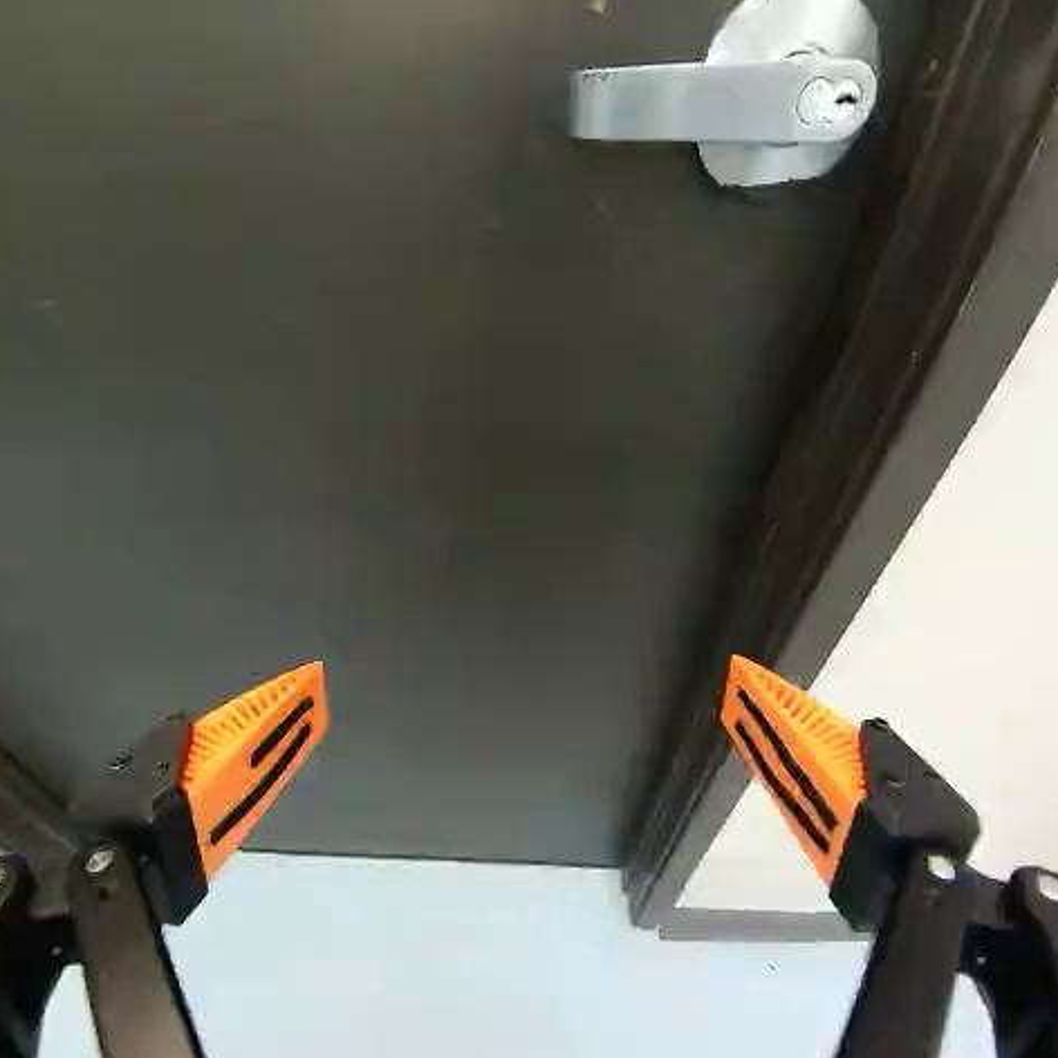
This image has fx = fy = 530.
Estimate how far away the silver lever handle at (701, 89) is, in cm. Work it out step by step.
Actual span ≈ 13.2 cm
Endpoints: (570, 89), (877, 89)
Span in pixels = 877 - 570 = 307 px
Distance = focal length × actual span / span in pixels = 530 × 13.2 / 307 = 22.8 cm
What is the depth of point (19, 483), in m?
0.444
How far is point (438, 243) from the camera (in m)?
0.312
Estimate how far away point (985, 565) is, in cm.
35.4
